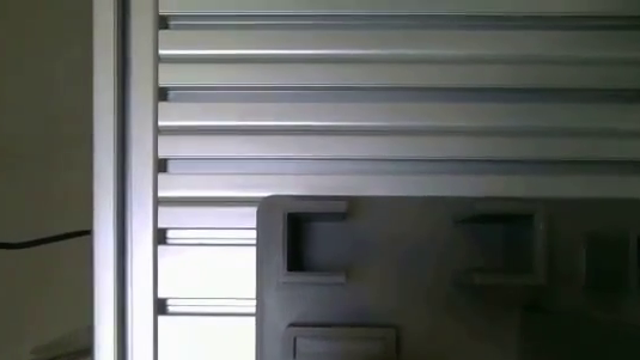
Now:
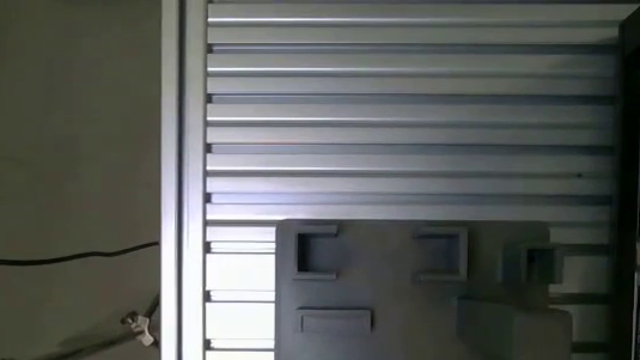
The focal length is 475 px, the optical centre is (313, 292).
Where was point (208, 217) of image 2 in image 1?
[161, 193]
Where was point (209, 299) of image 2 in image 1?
[164, 311]
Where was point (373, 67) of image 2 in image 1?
out of view
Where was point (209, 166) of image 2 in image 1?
[163, 123]
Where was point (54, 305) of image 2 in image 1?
[28, 309]
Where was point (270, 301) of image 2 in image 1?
[250, 314]
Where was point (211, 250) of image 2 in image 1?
[165, 241]
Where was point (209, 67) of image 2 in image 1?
out of view
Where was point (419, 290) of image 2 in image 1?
[464, 297]
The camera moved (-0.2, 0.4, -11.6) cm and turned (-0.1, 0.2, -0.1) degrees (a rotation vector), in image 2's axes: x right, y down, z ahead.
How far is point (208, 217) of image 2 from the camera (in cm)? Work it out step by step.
Same point in image 1: (161, 193)
Lens distortion: small
Corrected for the turn = (161, 193) rotated by (0.1, -0.2, 0.1) degrees = (159, 192)
Parallax in x = 159 - 208 = -49 px
Pixels from centre = 159 - 313 = -154 px
Depth = (focal length * move right - pixels from centre * move ahead) / parallax = (475 * (-0.2) - (-154) * (-11.6)) / (-49) = (-95 - 1786.4) / (-49) = -1881.4 / (-49) = 38.4 cm
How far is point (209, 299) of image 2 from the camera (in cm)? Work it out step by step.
Same point in image 1: (164, 311)
Lens distortion: small
Corrected for the turn = (164, 311) rotated by (0.1, -0.2, 0.1) degrees = (162, 310)
Parallax in x = 162 - 209 = -47 px
Pixels from centre = 162 - 313 = -151 px
Depth = (focal length * move right - pixels from centre * move ahead) / parallax = (475 * (-0.2) - (-151) * (-11.6)) / (-47) = (-95 - 1751.6) / (-47) = -1846.6 / (-47) = 39.3 cm
